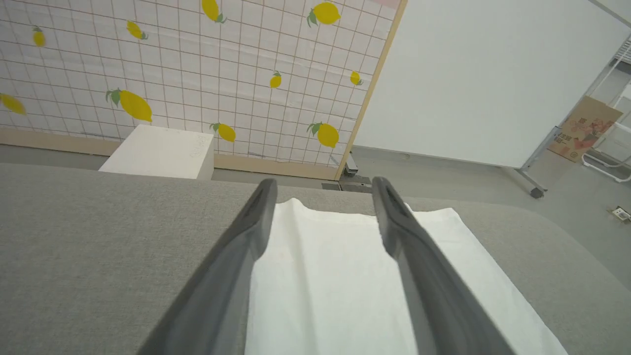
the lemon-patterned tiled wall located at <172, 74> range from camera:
67.3 centimeters.
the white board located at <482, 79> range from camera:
102.8 centimeters.
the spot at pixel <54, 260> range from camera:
20.3 centimeters.
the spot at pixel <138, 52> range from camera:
62.6 centimeters.
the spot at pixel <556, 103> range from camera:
116.0 centimeters.
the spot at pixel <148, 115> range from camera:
73.4 centimeters.
